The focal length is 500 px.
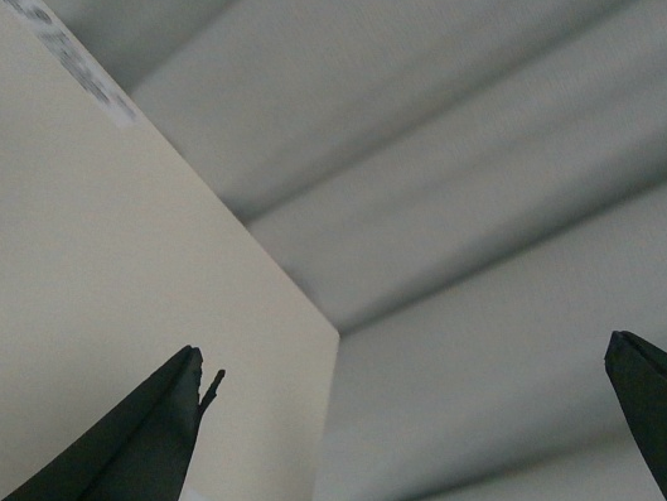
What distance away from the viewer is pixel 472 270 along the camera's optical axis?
1.011ft

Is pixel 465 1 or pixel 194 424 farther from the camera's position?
pixel 465 1

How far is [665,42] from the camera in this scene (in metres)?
0.227

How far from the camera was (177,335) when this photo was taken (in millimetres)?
216

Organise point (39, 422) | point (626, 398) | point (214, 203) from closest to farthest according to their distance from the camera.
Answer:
point (626, 398) < point (39, 422) < point (214, 203)

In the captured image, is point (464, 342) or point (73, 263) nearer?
point (73, 263)

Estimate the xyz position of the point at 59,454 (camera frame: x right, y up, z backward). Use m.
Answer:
(-0.038, -0.028, -0.070)

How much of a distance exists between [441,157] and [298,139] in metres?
0.079

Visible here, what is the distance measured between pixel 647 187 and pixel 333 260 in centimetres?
18.1

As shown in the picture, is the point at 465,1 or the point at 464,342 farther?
the point at 464,342

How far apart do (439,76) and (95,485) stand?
0.752 ft

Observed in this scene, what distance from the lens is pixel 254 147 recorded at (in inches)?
11.06

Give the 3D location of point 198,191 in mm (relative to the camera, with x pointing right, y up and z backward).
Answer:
(-77, 34, -287)

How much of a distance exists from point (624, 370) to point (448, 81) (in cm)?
18.8

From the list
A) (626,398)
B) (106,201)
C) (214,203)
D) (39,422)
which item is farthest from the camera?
(214,203)

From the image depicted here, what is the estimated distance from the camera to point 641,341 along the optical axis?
92mm

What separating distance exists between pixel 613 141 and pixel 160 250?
0.233 metres

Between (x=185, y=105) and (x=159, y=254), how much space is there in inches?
3.58

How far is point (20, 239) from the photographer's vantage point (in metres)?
0.178

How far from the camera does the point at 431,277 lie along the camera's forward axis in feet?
1.026

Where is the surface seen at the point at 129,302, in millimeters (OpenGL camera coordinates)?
(-82, -21, -204)

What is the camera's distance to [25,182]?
191mm

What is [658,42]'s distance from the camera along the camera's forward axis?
22.7 cm
